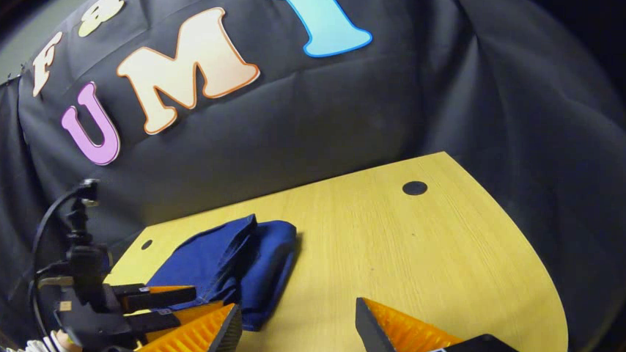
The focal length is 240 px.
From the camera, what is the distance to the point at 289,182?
663mm

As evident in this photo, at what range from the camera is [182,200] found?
70.3cm

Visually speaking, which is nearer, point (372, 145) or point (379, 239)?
point (379, 239)

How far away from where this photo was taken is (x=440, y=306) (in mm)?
227

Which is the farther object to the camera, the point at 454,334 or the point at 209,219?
the point at 209,219

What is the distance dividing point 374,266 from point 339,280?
0.062 m

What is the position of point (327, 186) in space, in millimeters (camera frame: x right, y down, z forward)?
(38, 32, 622)

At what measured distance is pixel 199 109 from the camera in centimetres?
55.6

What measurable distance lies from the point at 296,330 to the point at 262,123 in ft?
1.708

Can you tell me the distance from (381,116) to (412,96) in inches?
4.09

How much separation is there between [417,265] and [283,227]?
0.259 m

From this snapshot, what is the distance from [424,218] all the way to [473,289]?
0.594ft

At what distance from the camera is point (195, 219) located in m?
0.707

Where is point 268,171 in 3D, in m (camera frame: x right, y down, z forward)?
(-0.123, -0.016, 0.646)

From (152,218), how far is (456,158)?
3.501 ft

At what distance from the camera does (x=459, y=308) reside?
0.694ft

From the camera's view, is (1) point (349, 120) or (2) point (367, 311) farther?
(1) point (349, 120)

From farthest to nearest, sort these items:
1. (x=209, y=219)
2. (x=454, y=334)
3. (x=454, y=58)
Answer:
(x=209, y=219), (x=454, y=58), (x=454, y=334)

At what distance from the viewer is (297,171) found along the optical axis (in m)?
0.645

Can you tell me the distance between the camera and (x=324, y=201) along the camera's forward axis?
1.847 feet

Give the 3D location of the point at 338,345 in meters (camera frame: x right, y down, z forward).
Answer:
(0.039, 0.244, 0.227)

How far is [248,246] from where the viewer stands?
391 millimetres

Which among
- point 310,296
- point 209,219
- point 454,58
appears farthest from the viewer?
point 209,219
